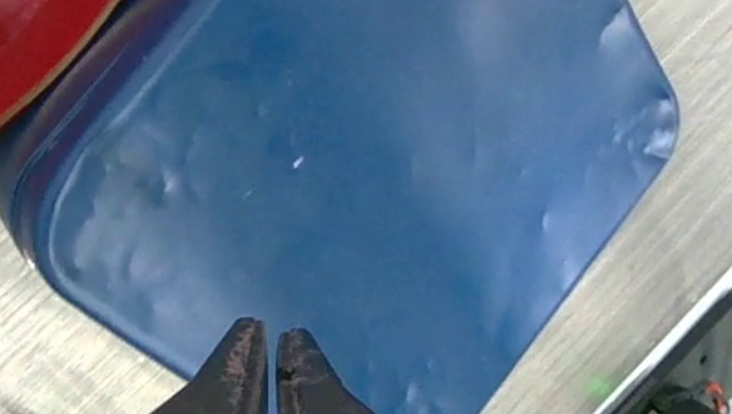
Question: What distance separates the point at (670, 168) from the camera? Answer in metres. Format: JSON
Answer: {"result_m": 0.427}

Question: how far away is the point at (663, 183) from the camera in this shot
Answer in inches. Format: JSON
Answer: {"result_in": 16.8}

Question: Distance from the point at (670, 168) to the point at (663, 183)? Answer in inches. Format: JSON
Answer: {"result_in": 0.3}

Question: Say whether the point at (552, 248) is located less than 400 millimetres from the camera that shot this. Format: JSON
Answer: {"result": true}

